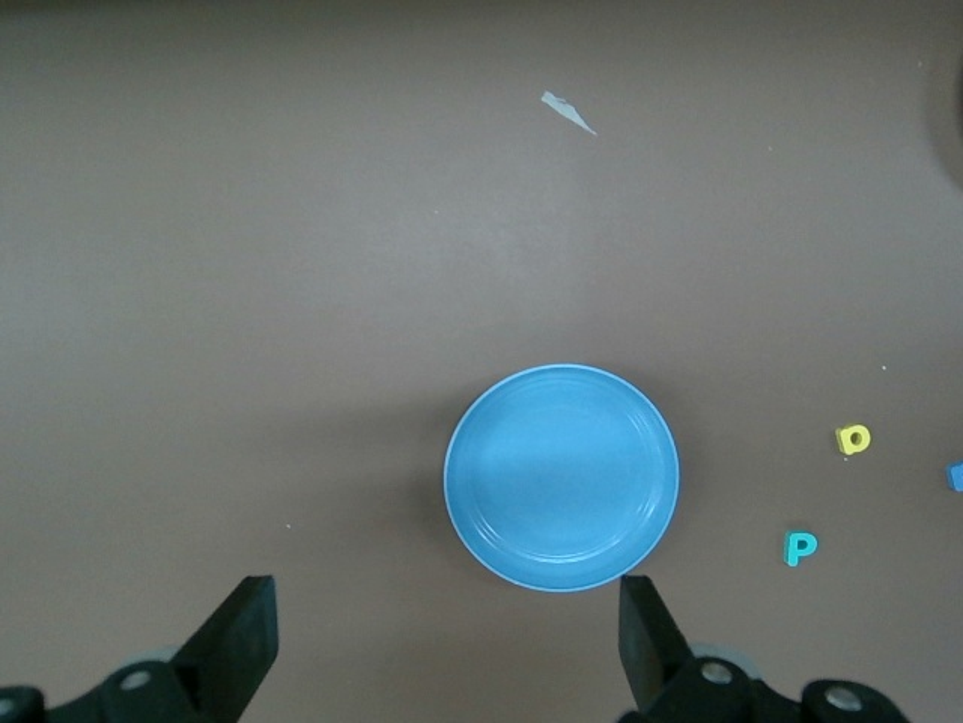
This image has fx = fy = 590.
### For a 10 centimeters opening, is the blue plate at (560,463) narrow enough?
No.

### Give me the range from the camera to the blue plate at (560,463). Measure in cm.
50.4 centimeters.

